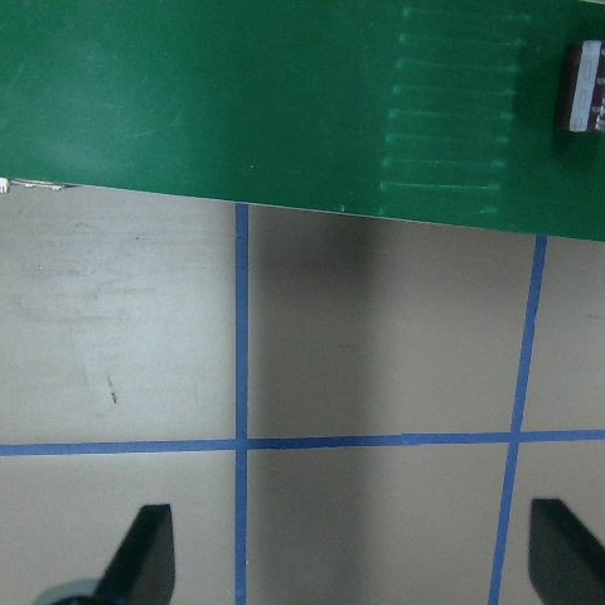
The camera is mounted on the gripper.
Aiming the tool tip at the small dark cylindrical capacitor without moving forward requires seventeen centimetres to the right and eighteen centimetres up.
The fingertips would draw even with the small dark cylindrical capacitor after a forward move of twenty-two centimetres.
